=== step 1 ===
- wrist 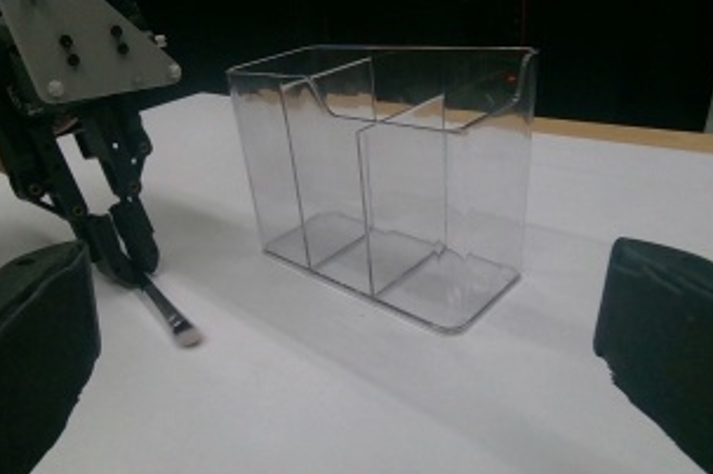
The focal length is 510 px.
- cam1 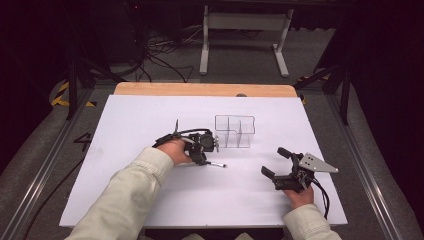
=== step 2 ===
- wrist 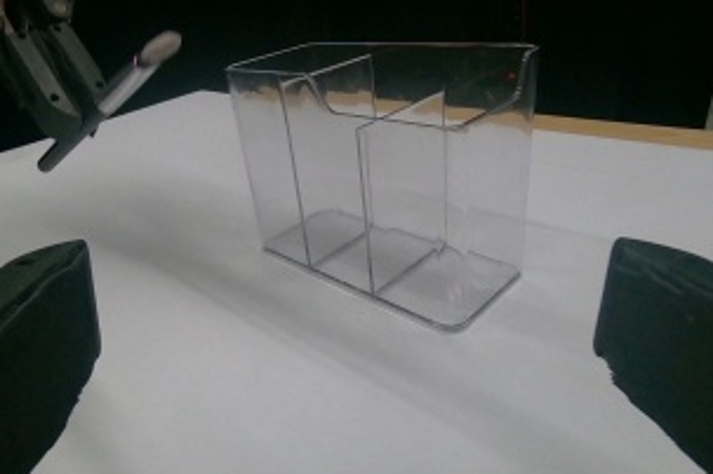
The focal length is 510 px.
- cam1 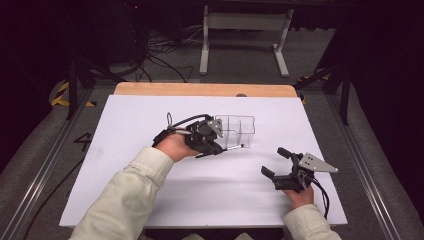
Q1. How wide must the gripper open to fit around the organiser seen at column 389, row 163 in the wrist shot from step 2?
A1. 131 mm

